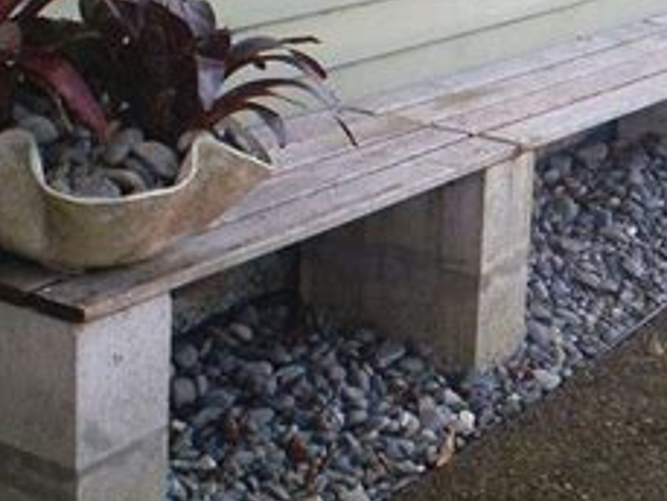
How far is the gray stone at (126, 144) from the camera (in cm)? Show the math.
Endpoints: (136, 129), (106, 163)
Actual span ≈ 7.4 cm
Span in the image = sqrt((136 - 106)^2 + (163 - 129)^2) = 45 px
Focal length ≈ 1730 px
Distance = focal length * actual span / span in the image = 1730 * 7.4 / 45 = 284.5 cm
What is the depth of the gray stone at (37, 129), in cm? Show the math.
Endpoints: (20, 114), (56, 140)
Actual span ≈ 7.0 cm
Span in the image = sqrt((56 - 20)^2 + (140 - 114)^2) = 44 px
Distance = focal length * actual span / span in the image = 1730 * 7.0 / 44 = 275.2 cm
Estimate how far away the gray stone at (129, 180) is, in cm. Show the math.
Endpoints: (104, 172), (148, 189)
Actual span ≈ 7.4 cm
Span in the image = sqrt((148 - 104)^2 + (189 - 172)^2) = 47 px
Distance = focal length * actual span / span in the image = 1730 * 7.4 / 47 = 272.4 cm
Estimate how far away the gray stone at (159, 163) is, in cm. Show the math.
Endpoints: (136, 144), (175, 177)
Actual span ≈ 8.3 cm
Span in the image = sqrt((175 - 136)^2 + (177 - 144)^2) = 51 px
Distance = focal length * actual span / span in the image = 1730 * 8.3 / 51 = 281.5 cm
